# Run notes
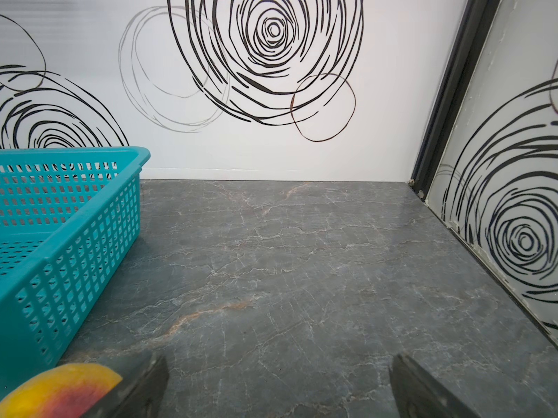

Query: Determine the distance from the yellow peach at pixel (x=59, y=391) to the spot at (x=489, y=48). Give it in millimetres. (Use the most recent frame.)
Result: 579
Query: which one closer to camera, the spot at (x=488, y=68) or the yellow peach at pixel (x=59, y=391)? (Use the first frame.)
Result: yellow peach at pixel (x=59, y=391)
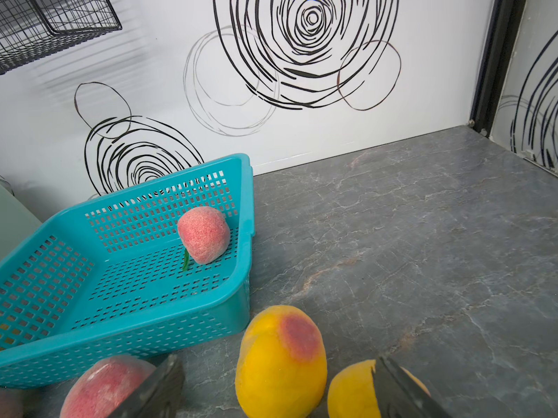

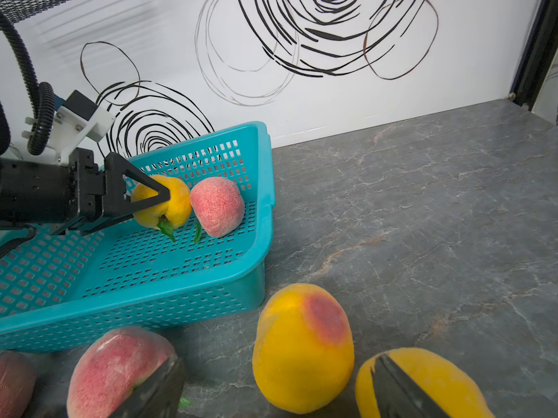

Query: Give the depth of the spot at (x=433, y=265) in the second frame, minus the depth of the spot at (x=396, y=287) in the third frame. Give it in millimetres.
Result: 35
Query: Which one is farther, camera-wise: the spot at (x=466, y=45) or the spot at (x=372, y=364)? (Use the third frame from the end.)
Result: spot at (x=466, y=45)
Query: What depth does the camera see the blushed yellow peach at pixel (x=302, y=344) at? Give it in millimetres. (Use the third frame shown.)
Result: 147
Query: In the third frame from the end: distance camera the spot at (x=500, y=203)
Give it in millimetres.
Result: 329
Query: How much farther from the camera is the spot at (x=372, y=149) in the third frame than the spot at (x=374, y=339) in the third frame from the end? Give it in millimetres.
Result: 198
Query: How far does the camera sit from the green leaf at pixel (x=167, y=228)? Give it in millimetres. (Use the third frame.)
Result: 342
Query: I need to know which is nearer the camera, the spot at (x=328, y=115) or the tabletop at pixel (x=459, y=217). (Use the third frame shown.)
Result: tabletop at pixel (x=459, y=217)
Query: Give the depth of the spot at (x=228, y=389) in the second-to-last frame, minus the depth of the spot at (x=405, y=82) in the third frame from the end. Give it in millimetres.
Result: -201
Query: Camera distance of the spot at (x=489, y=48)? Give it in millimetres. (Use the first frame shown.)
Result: 351
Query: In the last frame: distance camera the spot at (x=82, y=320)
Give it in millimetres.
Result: 208
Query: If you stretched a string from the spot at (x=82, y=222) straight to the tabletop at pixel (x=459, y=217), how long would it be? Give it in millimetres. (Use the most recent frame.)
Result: 406
